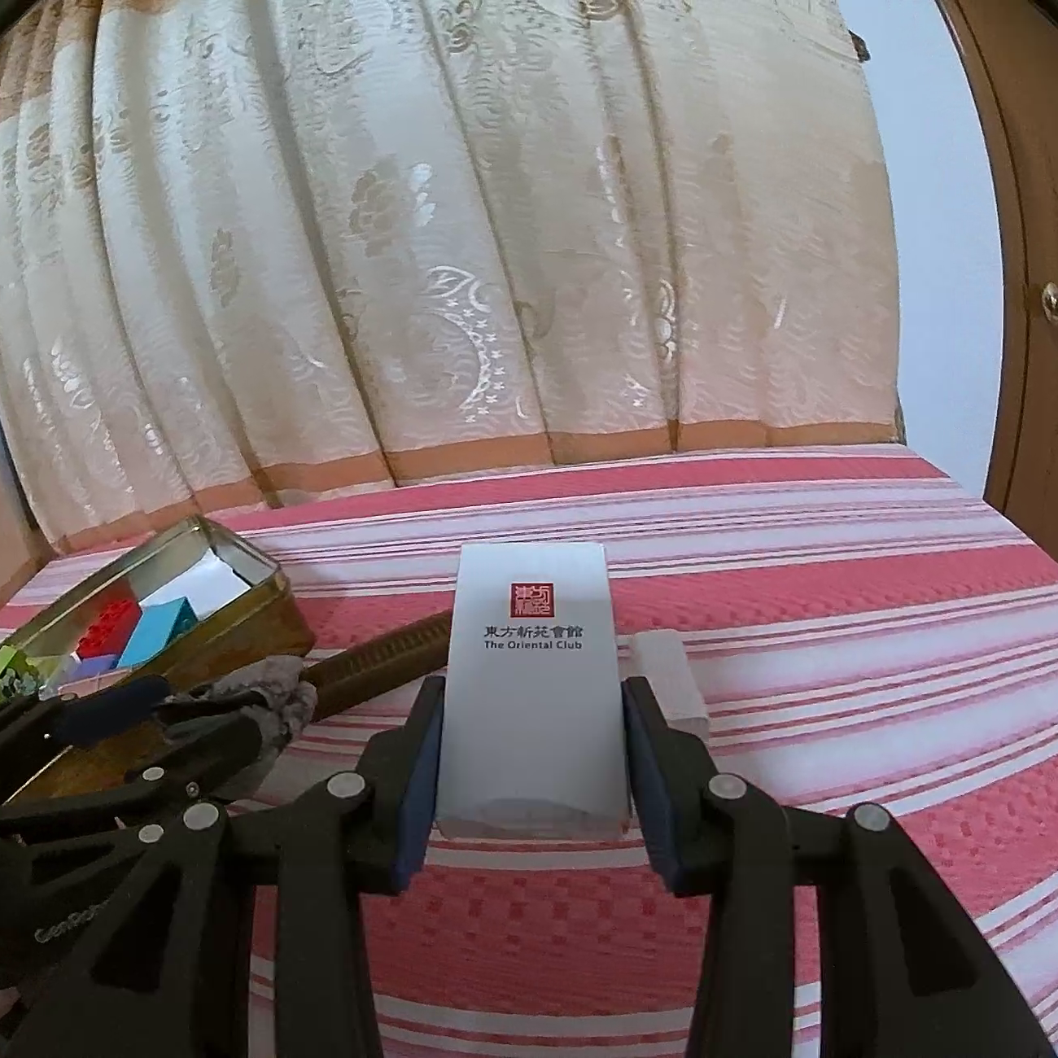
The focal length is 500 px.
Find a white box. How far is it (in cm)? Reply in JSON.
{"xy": [533, 740], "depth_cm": 10.2}
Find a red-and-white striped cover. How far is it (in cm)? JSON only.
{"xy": [881, 640], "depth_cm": 20.4}
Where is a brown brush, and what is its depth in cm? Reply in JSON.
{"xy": [411, 652], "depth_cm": 23.1}
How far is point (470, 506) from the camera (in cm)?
40.2
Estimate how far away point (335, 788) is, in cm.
7.3
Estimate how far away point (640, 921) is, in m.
0.123
